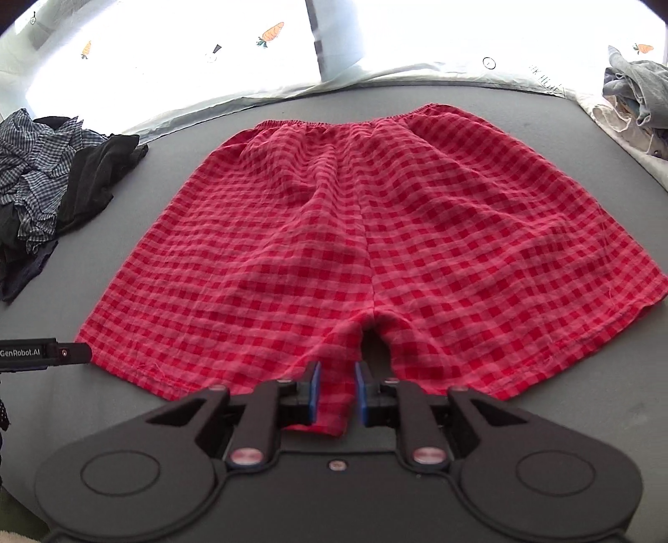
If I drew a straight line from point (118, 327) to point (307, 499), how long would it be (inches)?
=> 11.0
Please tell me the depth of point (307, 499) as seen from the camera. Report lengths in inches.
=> 1.8
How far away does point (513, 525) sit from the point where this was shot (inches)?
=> 1.3
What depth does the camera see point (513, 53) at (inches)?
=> 16.8
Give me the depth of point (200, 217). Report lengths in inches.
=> 12.2
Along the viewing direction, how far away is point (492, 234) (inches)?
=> 9.0
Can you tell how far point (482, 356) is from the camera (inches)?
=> 7.0
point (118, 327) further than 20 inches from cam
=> No
